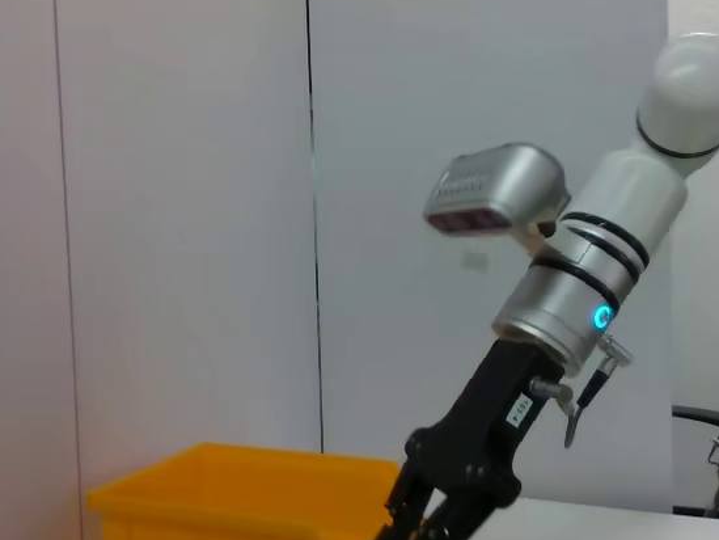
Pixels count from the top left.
(1) Need depth of pixel (7, 4) from the camera. Answer in m. Roughly is fine.
Solution: 0.57
(2) Need depth of pixel (440, 397) from the camera. Answer in m. Roughly is fine.
Solution: 0.94
(3) Need depth of pixel (681, 391) from the camera. Answer in m. Roughly is fine.
Solution: 2.52
(4) Need depth of pixel (393, 311) from the camera. Answer in m. Roughly is fine.
Solution: 0.95
